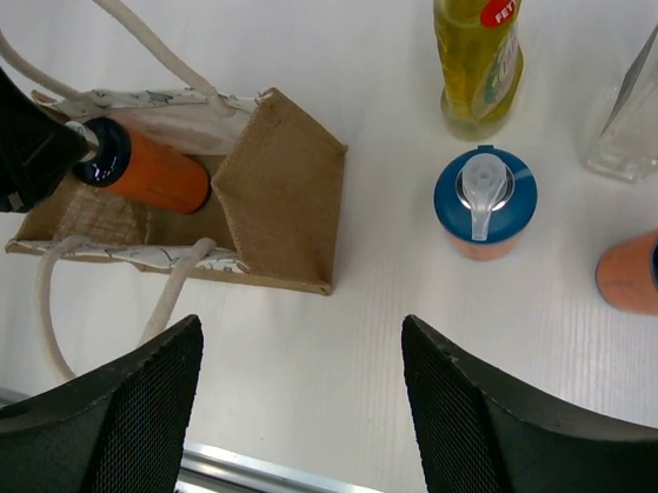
What is the true 3D distance from the canvas bag at column 288, row 195 to pixel column 268, row 311?
About 128mm.
What depth does the camera see the canvas bag at column 288, row 195 at?
372mm.
Which is the far one, the yellow bottle at column 479, row 42 or pixel column 268, row 311?
I'd go with pixel column 268, row 311.
What is the distance between the camera and pixel column 436, row 12?
269mm from the camera.
Does the orange bottle at column 153, row 172 or pixel column 181, row 380 sit farther from the camera?
The orange bottle at column 153, row 172 is deeper.
Compute the depth of pixel column 636, row 134 in camera coordinates.
Around 279mm.
Looking at this photo, what's the depth of pixel column 276, row 384?
Close to 432mm.
Tell me how far into the scene pixel column 278, row 52 sits, measured from the camera.
It's about 470mm away.
